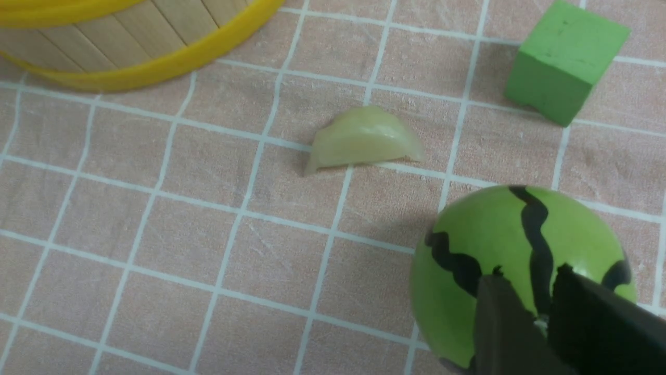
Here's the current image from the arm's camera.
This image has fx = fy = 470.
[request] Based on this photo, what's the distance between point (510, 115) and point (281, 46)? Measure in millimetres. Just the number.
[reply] 128
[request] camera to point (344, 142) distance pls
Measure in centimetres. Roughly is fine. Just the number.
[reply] 22
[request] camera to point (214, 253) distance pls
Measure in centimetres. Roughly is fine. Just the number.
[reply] 24
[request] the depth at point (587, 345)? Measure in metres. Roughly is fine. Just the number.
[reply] 0.09
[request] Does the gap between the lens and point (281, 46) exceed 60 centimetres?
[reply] Nope
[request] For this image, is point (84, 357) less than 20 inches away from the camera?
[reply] Yep
